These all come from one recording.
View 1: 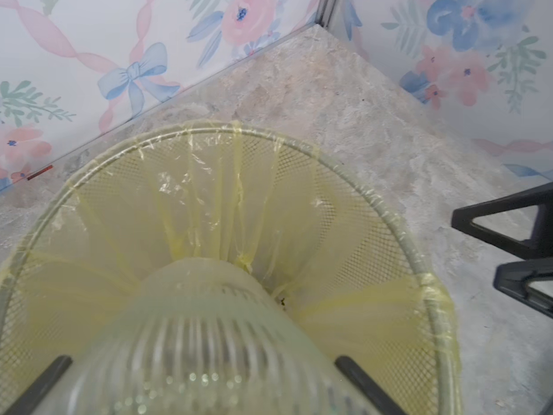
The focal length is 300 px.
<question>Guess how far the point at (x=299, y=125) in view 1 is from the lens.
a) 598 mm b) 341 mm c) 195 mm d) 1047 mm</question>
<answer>a)</answer>
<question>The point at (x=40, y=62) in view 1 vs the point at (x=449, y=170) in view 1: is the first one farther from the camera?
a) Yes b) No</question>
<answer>b)</answer>
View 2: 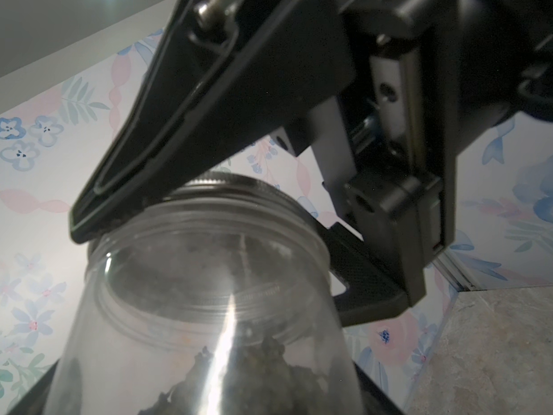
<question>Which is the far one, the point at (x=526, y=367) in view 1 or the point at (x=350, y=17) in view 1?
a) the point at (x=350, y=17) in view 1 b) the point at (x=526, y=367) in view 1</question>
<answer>a)</answer>
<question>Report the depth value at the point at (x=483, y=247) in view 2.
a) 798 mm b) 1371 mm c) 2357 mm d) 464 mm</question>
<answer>a)</answer>
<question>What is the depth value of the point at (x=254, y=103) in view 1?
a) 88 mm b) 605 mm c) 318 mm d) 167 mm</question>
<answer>b)</answer>
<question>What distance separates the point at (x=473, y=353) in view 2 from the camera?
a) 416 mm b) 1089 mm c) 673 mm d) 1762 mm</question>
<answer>c)</answer>
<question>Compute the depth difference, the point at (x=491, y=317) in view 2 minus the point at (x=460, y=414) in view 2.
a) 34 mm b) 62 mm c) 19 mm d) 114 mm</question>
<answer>d)</answer>
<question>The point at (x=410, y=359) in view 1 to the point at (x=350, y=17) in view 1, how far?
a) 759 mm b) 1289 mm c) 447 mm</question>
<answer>a)</answer>
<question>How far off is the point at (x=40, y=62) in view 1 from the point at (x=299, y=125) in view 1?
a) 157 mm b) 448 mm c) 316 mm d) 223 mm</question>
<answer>b)</answer>
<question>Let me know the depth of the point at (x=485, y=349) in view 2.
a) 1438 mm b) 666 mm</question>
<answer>b)</answer>
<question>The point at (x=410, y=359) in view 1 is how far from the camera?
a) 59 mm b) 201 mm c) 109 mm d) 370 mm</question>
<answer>b)</answer>
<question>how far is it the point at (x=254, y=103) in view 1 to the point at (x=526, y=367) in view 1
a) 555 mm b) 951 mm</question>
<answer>a)</answer>
